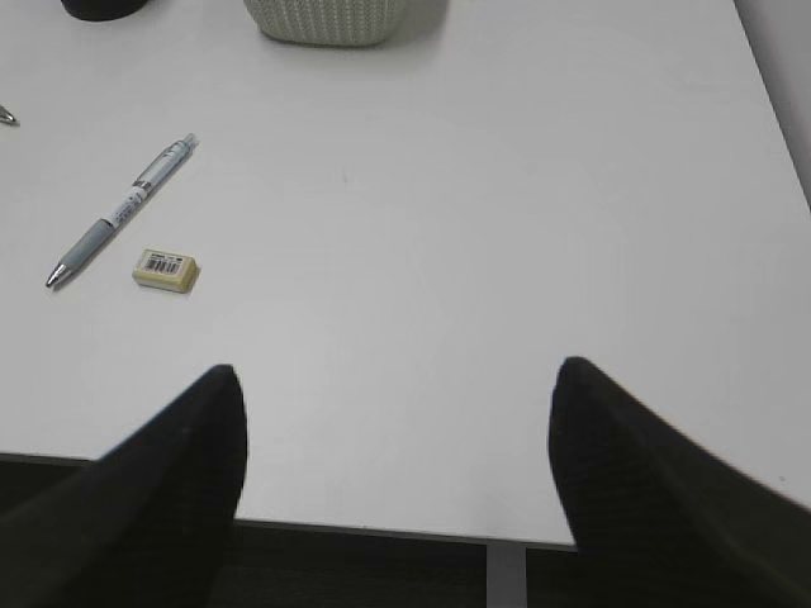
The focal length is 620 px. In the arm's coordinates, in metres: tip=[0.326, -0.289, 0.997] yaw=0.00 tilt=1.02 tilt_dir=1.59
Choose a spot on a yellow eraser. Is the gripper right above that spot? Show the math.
Yellow eraser: at (165, 271)
Where the gripper would land: (410, 582)
Gap right in the picture: about -0.146 m
Gap up in the picture: about 0.175 m
Picture right, in the arm's axes = (cos(yaw), sin(yaw)) = (cos(0.00), sin(0.00)) = (1.000, 0.000)
Picture up, in the arm's axes = (-sin(yaw), cos(yaw)) = (0.000, 1.000)
Move = gap right * picture right + gap up * picture up = -0.146 * (1.000, 0.000) + 0.175 * (0.000, 1.000) = (-0.146, 0.175) m
Goal = tip + move = (0.326, -0.289) + (-0.146, 0.175) = (0.180, -0.114) m
Distance to move = sqrt((-0.146)^2 + 0.175^2) = 0.228 m
Lined up (within 0.02 m)? 0.228 >= 0.02, so no
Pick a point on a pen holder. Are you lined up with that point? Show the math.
Pen holder: at (308, 22)
Where the gripper would land: (410, 582)
Gap right in the picture: about -0.070 m
Gap up in the picture: about 0.399 m
Picture right, in the arm's axes = (cos(yaw), sin(yaw)) = (cos(0.00), sin(0.00)) = (1.000, 0.000)
Picture up, in the arm's axes = (-sin(yaw), cos(yaw)) = (0.000, 1.000)
Move = gap right * picture right + gap up * picture up = -0.070 * (1.000, 0.000) + 0.399 * (0.000, 1.000) = (-0.070, 0.399) m
Goal = tip + move = (0.326, -0.289) + (-0.070, 0.399) = (0.256, 0.110) m
Distance to move = sqrt((-0.070)^2 + 0.399^2) = 0.405 m
Lined up (within 0.02 m)? 0.405 >= 0.02, so no
